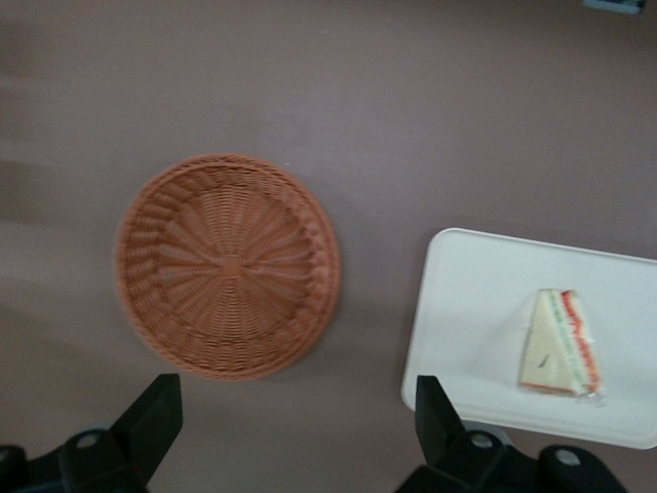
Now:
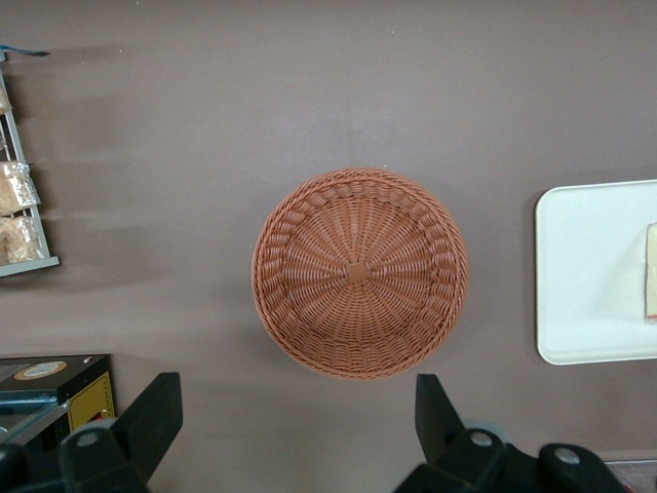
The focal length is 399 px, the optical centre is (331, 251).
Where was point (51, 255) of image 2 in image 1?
out of view
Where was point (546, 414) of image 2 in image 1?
[399, 462]
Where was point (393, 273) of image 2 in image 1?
[269, 275]
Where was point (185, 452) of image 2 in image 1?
[13, 413]
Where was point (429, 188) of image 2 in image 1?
[327, 197]
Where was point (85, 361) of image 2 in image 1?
out of view
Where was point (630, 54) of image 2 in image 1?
[552, 115]
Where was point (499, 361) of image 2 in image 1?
[361, 394]
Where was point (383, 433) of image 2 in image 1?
[226, 442]
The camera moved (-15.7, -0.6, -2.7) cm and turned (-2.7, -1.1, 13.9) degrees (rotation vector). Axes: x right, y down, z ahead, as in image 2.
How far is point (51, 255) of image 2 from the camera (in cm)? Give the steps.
Match in image 1: out of view, so can't triangulate
Depth by eye: about 60.4 cm
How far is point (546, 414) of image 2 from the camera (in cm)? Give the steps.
Match in image 1: (399, 462)
Lens distortion: small
Without the rotation = (399, 462) rotated by (2.7, 1.1, -13.9) degrees = (451, 417)
Disparity in x = 451 - 546 = -95 px
Pixels from centre = 451 - 331 = 120 px
Depth = (focal length * move right - pixels from centre * move ahead) / disparity = (399 * (-15.7) - 120 * (-2.7)) / (-95) = (-6264.3 - (-324)) / (-95) = -5940.3 / (-95) = 62.5 cm
